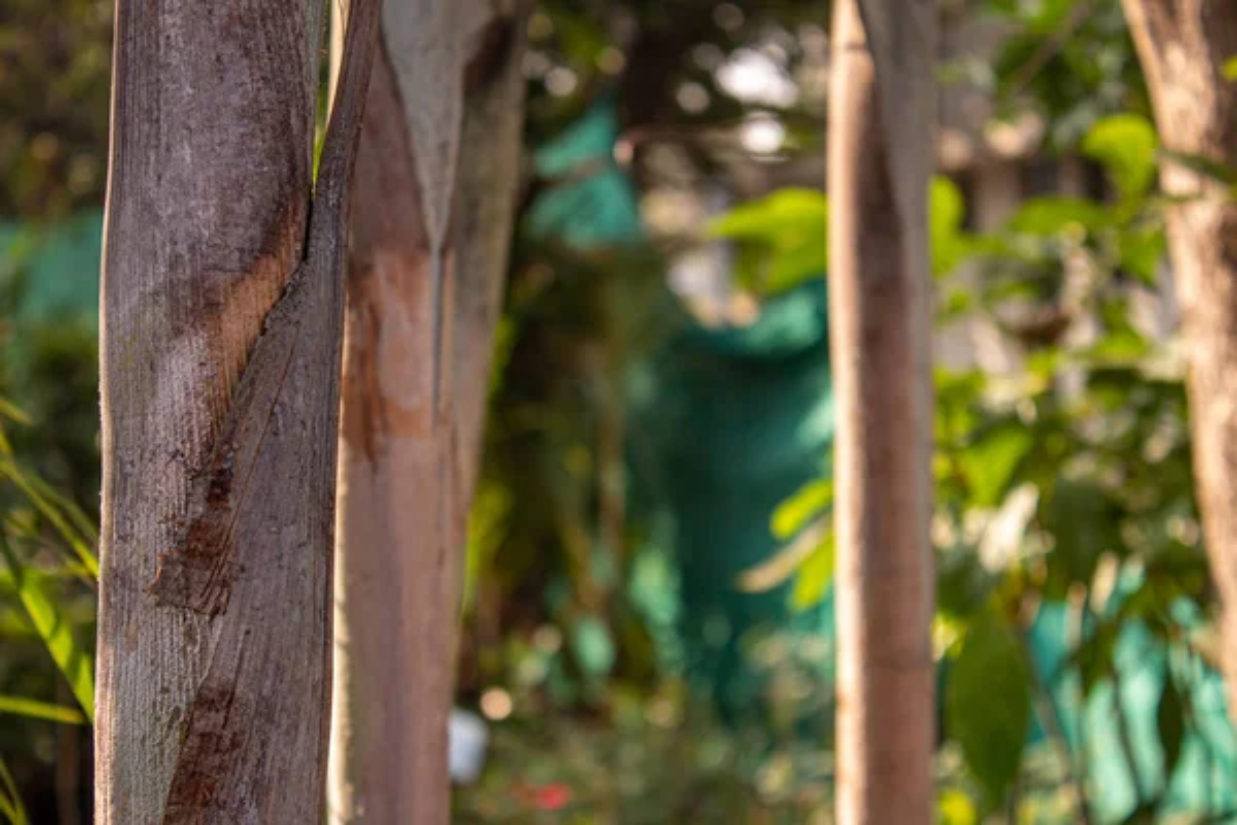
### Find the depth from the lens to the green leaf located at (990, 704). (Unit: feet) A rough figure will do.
around 6 feet

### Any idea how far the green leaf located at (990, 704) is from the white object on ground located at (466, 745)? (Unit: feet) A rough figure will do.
around 5 feet

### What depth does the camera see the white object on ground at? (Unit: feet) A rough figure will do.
around 11 feet

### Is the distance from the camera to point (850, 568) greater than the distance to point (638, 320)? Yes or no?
no

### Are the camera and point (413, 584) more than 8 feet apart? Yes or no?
no

